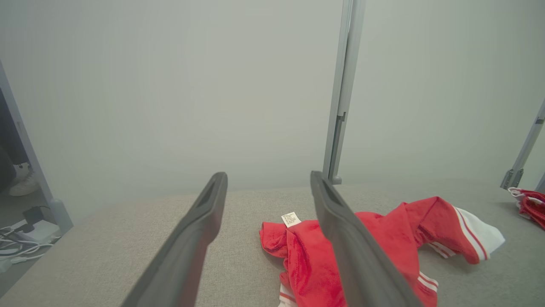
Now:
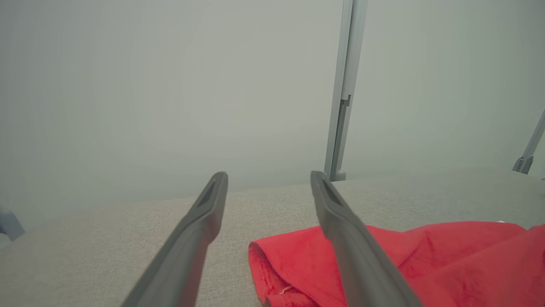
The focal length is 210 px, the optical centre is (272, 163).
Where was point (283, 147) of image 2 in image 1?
[287, 153]
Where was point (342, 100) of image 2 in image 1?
[338, 116]
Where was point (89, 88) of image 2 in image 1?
[132, 102]
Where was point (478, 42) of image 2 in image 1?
[463, 65]
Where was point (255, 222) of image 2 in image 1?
[259, 210]
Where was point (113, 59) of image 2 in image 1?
[151, 80]
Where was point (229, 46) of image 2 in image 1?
[244, 70]
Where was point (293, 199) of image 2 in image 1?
[289, 195]
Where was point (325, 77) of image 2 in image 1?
[323, 95]
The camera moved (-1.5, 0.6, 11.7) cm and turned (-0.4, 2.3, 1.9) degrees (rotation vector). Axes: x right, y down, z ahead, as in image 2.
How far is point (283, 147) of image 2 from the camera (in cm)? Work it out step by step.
Match in image 1: (287, 153)
Lens distortion: small
Without the rotation = (287, 153) rotated by (0.4, -2.3, -1.9) degrees = (278, 151)
Parallax in x = 278 − 283 = -5 px, too small to triangulate
Depth ≈ 66.5 cm
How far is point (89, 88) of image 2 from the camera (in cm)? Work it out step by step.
Match in image 1: (132, 102)
Lens distortion: too large to triangulate
Depth ≈ 48.1 cm
